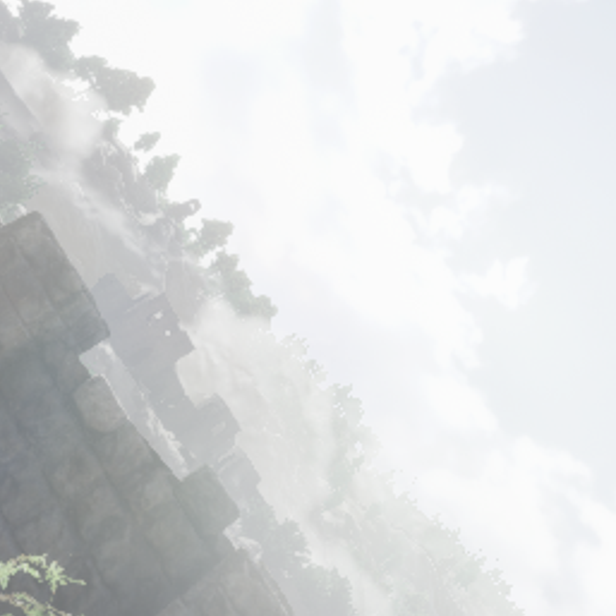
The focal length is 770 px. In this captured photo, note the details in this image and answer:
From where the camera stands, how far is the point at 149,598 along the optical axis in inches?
327

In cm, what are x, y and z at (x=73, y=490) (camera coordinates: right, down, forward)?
(-224, 176, 858)

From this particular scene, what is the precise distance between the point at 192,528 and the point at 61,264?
3125 mm

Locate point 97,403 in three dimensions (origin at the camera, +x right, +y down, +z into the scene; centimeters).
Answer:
(-210, 93, 878)

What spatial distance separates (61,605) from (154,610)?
858mm

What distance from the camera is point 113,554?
8412 mm

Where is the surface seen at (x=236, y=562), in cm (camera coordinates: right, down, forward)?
(-60, 241, 806)

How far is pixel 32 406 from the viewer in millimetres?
8813

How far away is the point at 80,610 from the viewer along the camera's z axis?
8.25m

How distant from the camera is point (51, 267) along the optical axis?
29.1 feet

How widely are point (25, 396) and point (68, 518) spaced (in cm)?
135

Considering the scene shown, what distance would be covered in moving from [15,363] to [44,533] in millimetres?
1774

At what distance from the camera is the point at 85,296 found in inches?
346

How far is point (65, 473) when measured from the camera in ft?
28.3

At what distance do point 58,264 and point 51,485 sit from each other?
227 centimetres

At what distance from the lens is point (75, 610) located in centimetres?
825

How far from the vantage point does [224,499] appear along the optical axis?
337 inches
